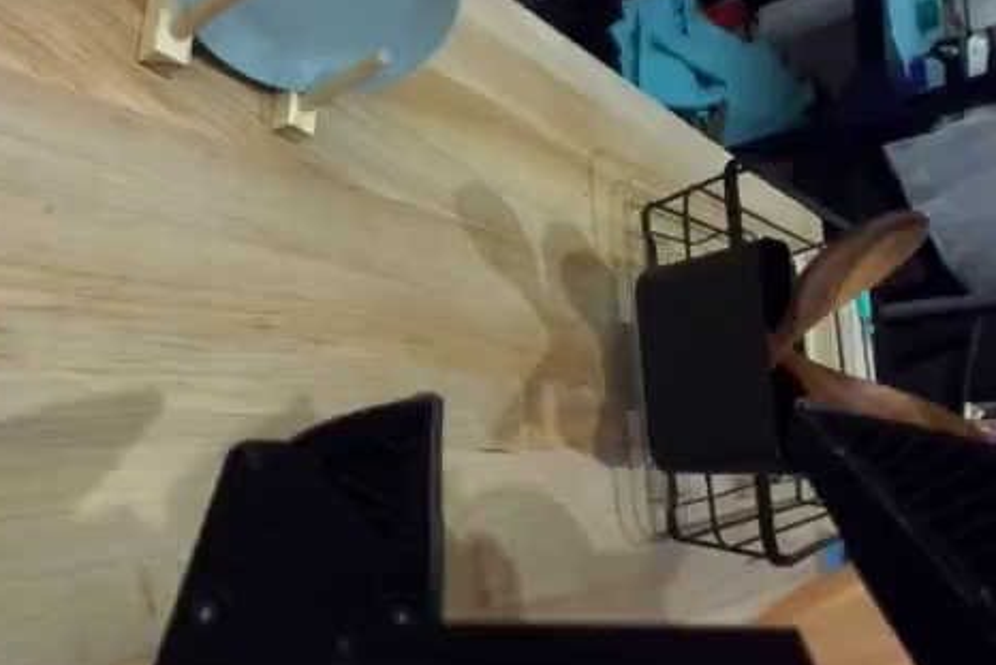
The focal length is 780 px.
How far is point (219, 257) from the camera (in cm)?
34.3
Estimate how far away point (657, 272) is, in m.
0.540
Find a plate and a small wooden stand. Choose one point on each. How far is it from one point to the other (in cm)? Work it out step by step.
Plate: pixel (334, 9), depth ≈ 32.0 cm
Small wooden stand: pixel (296, 105), depth ≈ 36.5 cm
Difference across the image ≈ 3.5 cm
Depth difference = 36.5 - 32.0 = 4.5 cm
Straight-line distance = sqrt(difference across the image^2 + depth difference^2) = sqrt(3.5^2 + 4.5^2) = 5.7 cm
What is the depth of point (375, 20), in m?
0.329
